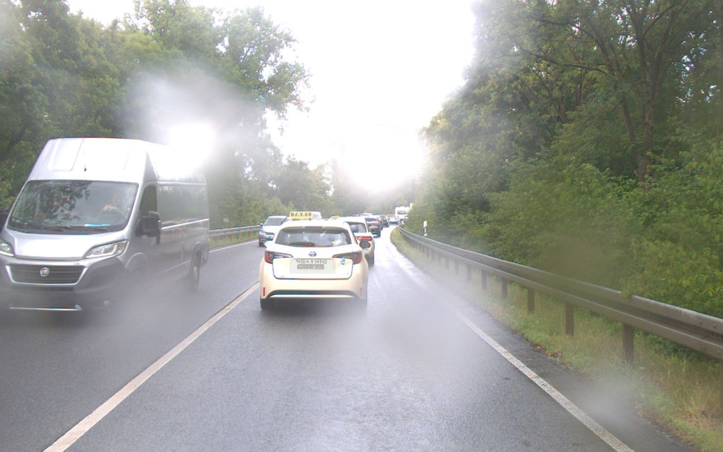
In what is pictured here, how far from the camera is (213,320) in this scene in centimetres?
1071

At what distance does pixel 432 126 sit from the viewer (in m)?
38.8

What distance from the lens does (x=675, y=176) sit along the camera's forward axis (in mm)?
12166

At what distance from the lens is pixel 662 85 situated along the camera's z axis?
2134cm

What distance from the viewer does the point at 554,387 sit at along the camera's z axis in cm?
676

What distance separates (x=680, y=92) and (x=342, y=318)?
1503 centimetres

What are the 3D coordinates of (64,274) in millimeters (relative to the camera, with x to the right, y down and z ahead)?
(-4352, 684, 10706)

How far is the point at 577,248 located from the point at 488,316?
3.09 metres

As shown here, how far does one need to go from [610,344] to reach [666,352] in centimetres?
67

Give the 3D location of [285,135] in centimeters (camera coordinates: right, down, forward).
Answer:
(-827, -937, 7961)

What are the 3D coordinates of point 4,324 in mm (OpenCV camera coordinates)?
(-5024, 1320, 10265)

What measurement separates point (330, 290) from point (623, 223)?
5.31 meters

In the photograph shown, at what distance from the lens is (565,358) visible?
309 inches

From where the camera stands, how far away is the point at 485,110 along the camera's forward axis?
94.1ft

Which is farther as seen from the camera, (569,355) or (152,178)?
(152,178)

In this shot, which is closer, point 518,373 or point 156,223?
point 518,373

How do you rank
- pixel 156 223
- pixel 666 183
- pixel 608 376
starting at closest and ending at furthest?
pixel 608 376 < pixel 156 223 < pixel 666 183

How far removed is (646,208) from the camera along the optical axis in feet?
44.9

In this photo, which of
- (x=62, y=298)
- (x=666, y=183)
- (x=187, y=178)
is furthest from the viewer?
(x=187, y=178)

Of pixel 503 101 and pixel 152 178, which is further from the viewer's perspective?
pixel 503 101

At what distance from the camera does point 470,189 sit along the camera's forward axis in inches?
1105

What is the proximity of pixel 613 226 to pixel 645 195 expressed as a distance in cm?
180

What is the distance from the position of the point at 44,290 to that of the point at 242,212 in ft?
160
